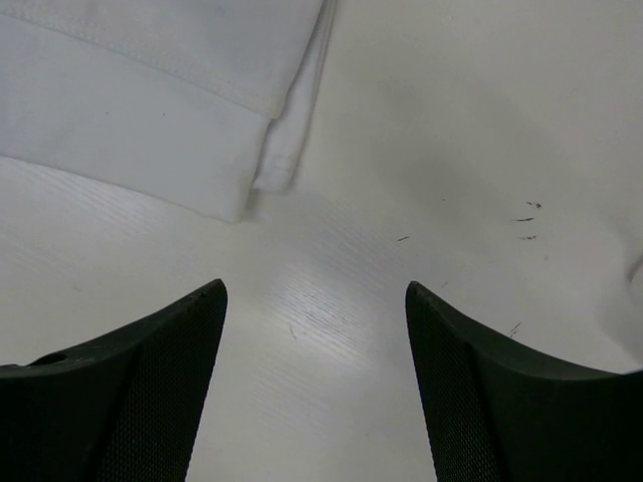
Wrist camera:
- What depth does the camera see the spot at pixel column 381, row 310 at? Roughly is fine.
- around 27 cm
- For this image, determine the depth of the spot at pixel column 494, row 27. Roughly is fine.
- around 21 cm
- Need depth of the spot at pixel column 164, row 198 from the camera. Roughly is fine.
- around 22 cm
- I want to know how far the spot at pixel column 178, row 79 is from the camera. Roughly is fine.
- around 20 cm
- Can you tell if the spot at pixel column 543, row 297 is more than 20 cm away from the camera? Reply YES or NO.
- YES
